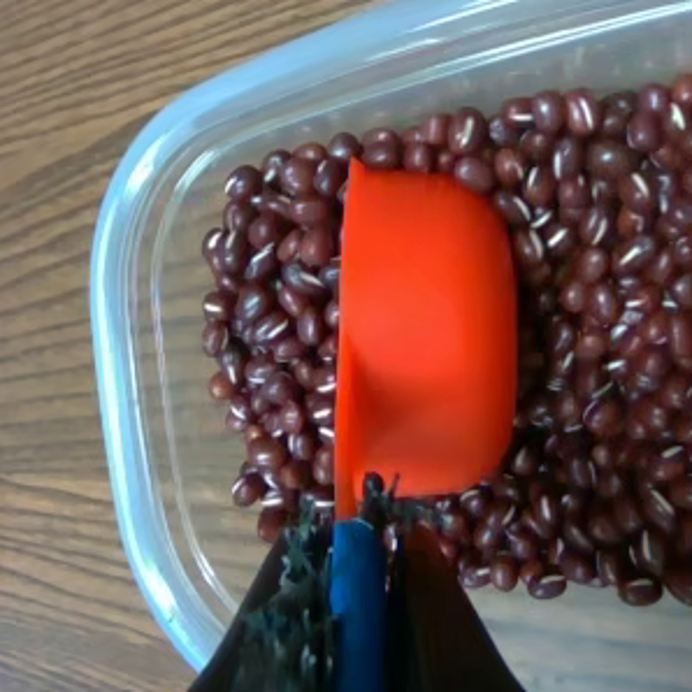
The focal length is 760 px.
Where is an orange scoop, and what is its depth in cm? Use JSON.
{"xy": [426, 335], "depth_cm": 12.6}
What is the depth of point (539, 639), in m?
0.18
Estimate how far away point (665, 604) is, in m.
0.17
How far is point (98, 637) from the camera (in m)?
0.26
